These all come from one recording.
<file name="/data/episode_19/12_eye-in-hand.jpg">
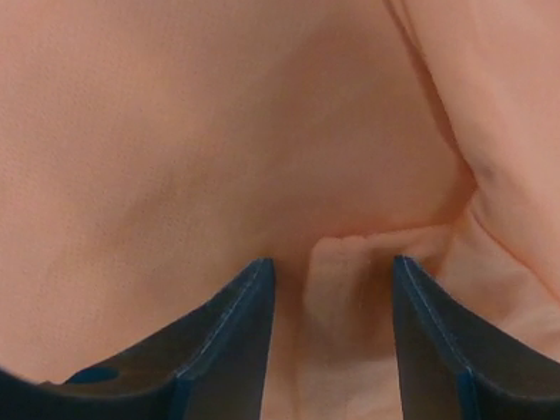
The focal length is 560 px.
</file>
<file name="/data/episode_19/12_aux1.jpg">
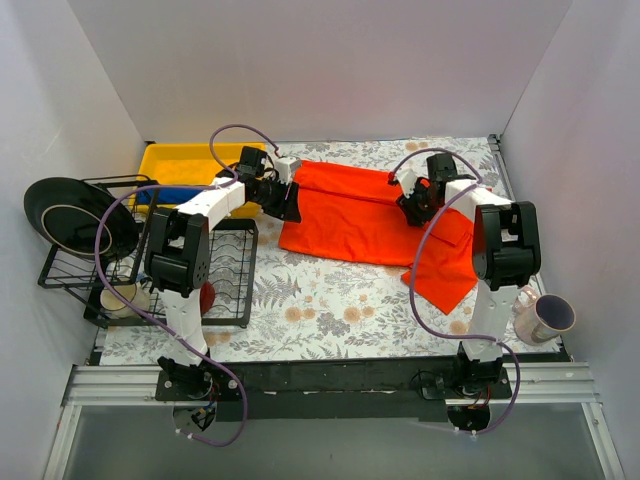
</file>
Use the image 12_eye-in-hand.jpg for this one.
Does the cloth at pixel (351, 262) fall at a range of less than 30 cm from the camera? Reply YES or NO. YES
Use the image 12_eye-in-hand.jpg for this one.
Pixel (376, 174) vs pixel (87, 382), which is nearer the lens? Pixel (87, 382) is closer.
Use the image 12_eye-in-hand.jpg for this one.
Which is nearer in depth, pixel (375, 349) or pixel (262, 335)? Pixel (262, 335) is in front.
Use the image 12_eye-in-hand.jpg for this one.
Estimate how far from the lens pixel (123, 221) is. About 15 cm.
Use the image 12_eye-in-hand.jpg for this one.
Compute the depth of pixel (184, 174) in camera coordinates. Depth: 15 cm.
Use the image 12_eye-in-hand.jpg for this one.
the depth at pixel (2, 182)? Roughly 15 cm.
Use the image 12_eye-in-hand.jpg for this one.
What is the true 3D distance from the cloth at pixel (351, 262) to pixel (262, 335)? Roughly 4 cm.
